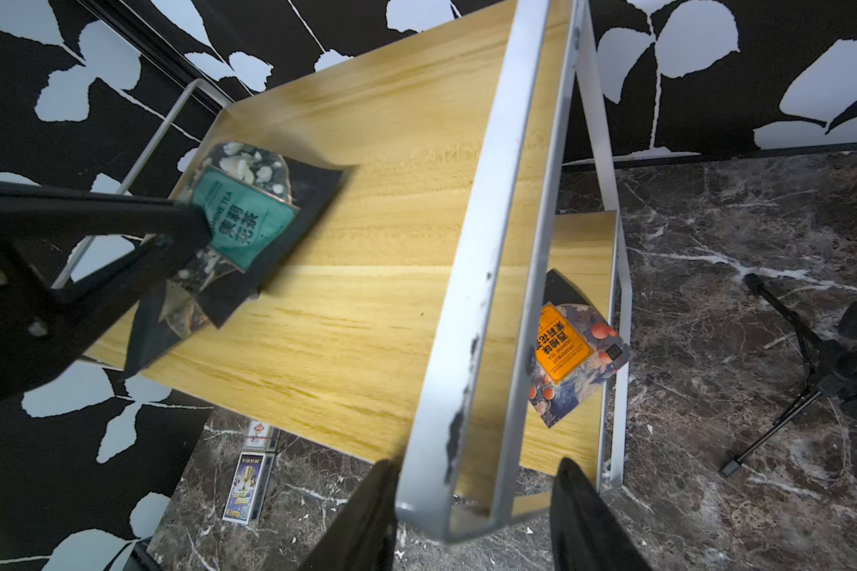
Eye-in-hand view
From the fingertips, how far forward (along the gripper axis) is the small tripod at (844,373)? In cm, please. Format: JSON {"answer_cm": 13.3}
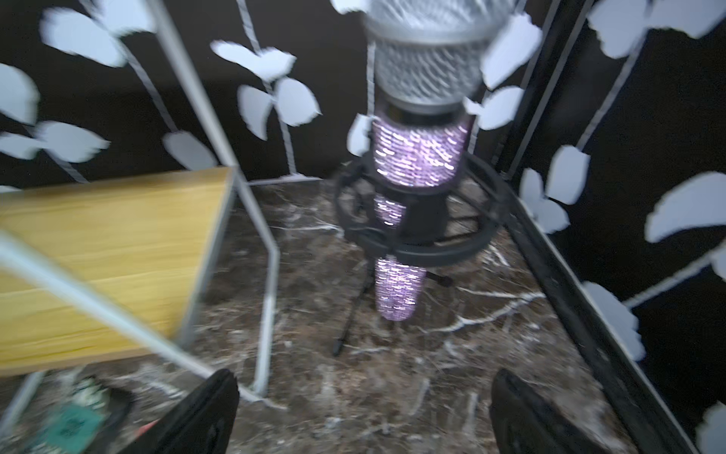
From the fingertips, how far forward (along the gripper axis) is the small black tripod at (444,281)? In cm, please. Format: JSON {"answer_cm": 24.7}
